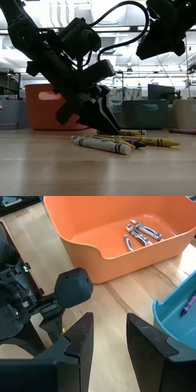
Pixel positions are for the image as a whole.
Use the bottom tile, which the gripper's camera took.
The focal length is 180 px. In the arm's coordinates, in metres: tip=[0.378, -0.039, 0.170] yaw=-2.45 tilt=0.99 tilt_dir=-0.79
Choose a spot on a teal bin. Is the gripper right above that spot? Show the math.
Teal bin: at (184, 313)
Where the gripper would land: (118, 378)
Error right in the picture ≈ 0.114 m
Error up in the picture ≈ 0.094 m
Picture right, in the arm's axes = (cos(yaw), sin(yaw)) = (cos(-2.45), sin(-2.45)) = (-0.770, -0.638)
Picture up, in the arm's axes = (-sin(yaw), cos(yaw)) = (0.638, -0.770)
Move = error right × picture right + error up × picture up = 0.114 × (-0.770, -0.638) + 0.094 × (0.638, -0.770) = (-0.028, -0.145) m
Target = tip + move = (0.378, -0.039) + (-0.028, -0.145) = (0.350, -0.184) m
Distance to move = √((-0.028)² + (-0.145)²) = 0.148 m
Lined up (within 0.02 m)? 0.148 ≥ 0.02, so no
